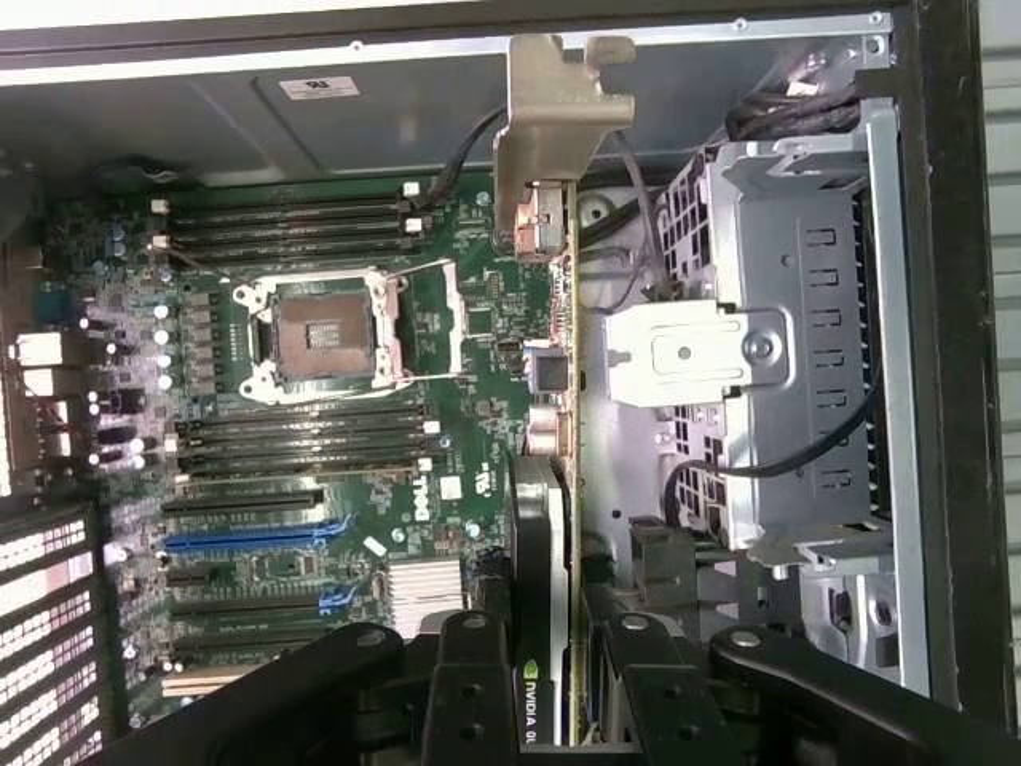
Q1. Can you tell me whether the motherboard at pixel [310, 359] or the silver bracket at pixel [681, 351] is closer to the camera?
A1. the silver bracket

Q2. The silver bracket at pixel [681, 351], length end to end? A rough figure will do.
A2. roughly 8 centimeters

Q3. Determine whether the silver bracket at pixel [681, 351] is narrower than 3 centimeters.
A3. no

